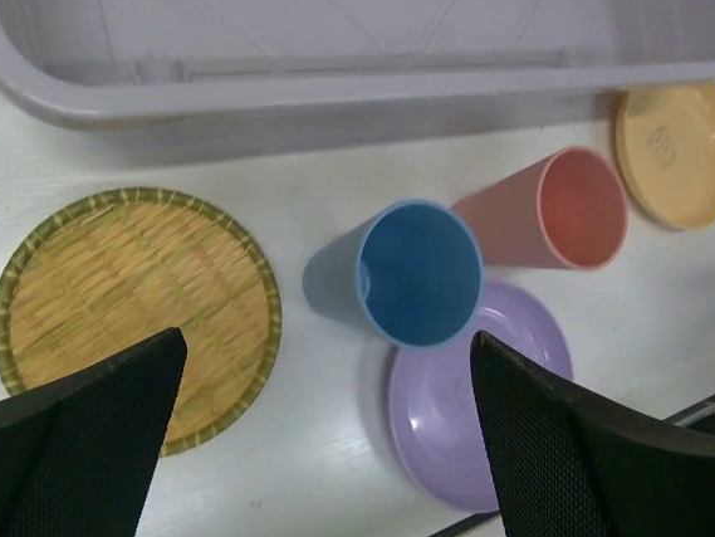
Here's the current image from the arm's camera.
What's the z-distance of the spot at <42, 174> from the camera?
31.6 centimeters
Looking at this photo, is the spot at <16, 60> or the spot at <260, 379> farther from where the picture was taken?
the spot at <260, 379>
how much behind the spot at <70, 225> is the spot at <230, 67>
6.2 centimeters
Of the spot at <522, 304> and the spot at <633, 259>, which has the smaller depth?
the spot at <522, 304>
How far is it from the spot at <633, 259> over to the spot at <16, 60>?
57.3 centimeters
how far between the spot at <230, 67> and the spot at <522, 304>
33.0 centimeters
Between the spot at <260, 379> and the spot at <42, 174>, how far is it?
19.9 centimeters
